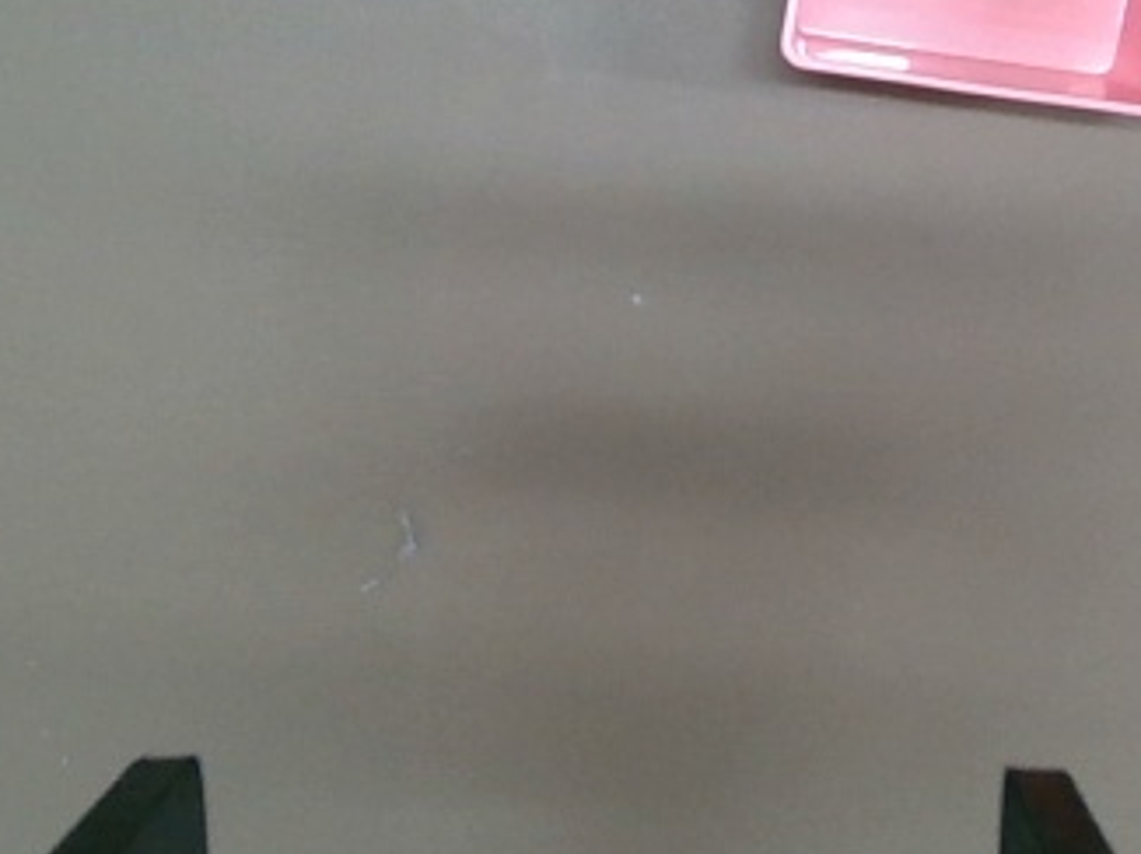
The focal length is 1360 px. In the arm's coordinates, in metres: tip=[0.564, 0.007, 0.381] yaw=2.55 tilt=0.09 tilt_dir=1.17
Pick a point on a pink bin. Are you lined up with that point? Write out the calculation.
Pink bin: pixel (1097, 26)
Spot straight below the gripper: (651, 264)
Gap right in the image ~ 0.175 m
Gap up in the image ~ 0.091 m
Image right, in the arm's axes = (cos(yaw), sin(yaw)) = (cos(2.55), sin(2.55)) = (-0.830, 0.558)
Image up, in the arm's axes = (-sin(yaw), cos(yaw)) = (-0.558, -0.830)
Move = gap right * image right + gap up * image up = 0.175 * (-0.830, 0.558) + 0.091 * (-0.558, -0.830) = (-0.196, 0.022) m
Target = tip + move = (0.564, 0.007) + (-0.196, 0.022) = (0.368, 0.029) m
Length of the move = sqrt((-0.196)**2 + 0.022**2) = 0.197 m
Lined up (within 0.02 m)? 0.197 >= 0.02, so no
